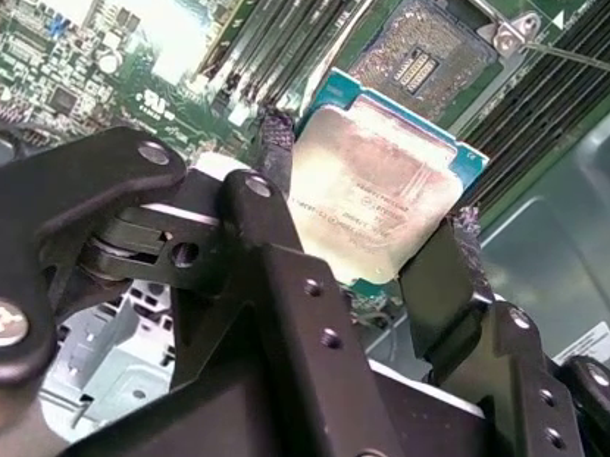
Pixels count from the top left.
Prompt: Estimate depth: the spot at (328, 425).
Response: 2.5 in

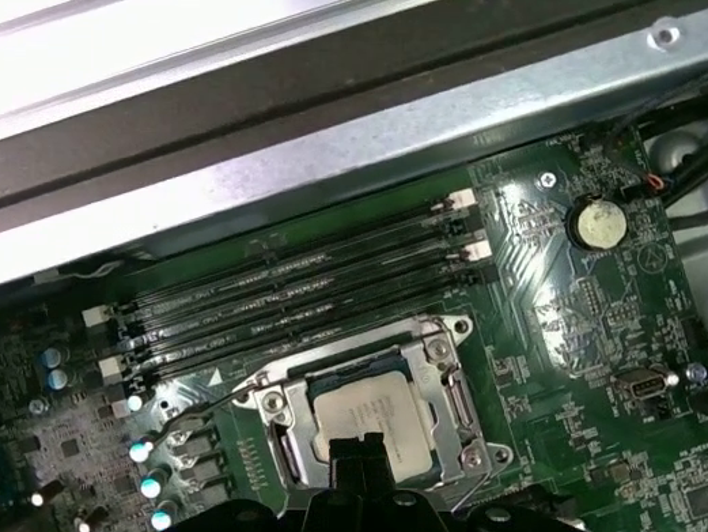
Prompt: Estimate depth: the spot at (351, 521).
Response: 4.0 in

